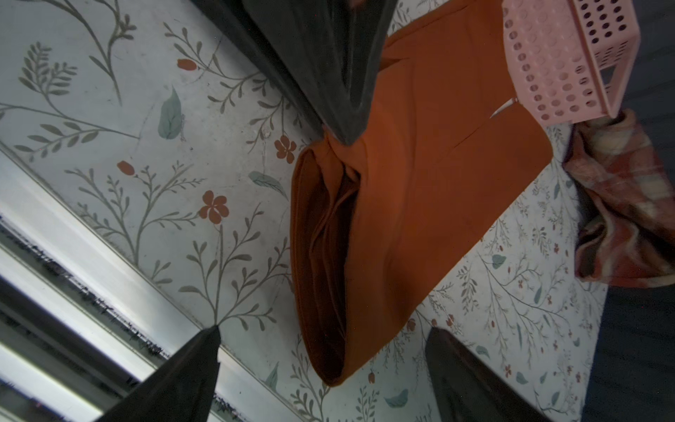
From where the picture was taken, point (168, 46) is about 15.1 cm away.
Depth-wise, point (527, 149) exceeds point (216, 65) by 16.6 cm.
From where the picture was taken, point (71, 76) is about 12.8 cm away.
The estimated depth of point (113, 98) from the camera is 13.6 cm.
